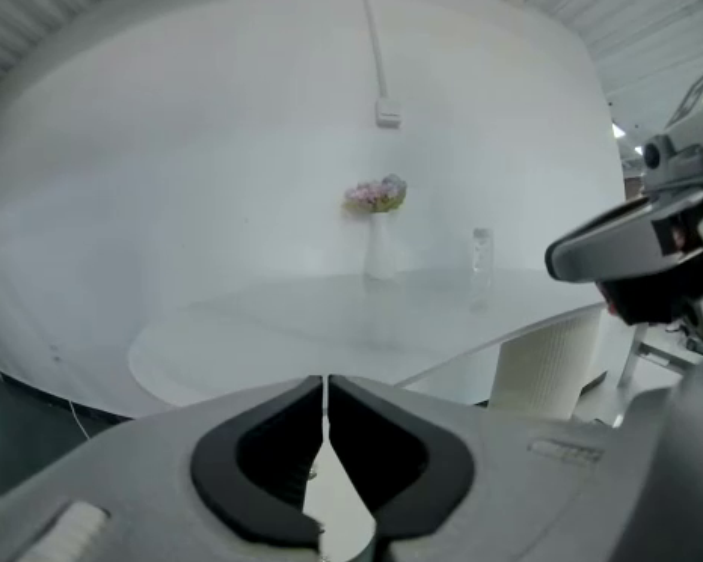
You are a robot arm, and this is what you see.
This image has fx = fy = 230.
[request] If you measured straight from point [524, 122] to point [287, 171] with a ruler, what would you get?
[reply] around 1.15 meters
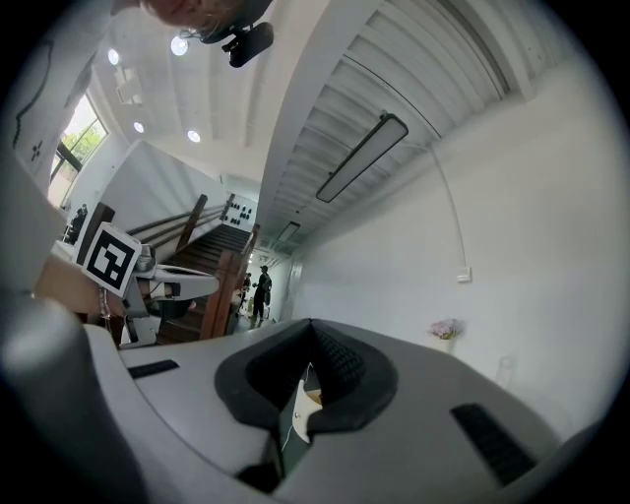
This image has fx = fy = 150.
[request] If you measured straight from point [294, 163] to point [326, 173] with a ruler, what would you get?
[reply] around 0.44 meters
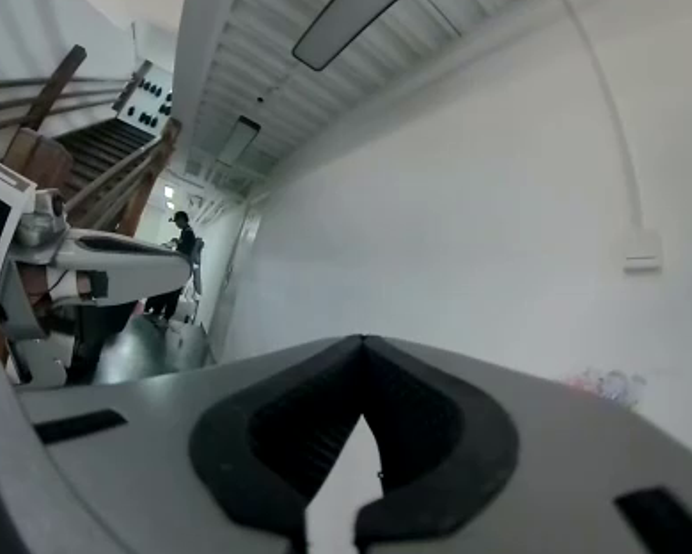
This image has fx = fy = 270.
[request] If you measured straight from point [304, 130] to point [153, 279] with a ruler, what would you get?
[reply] around 2.75 meters
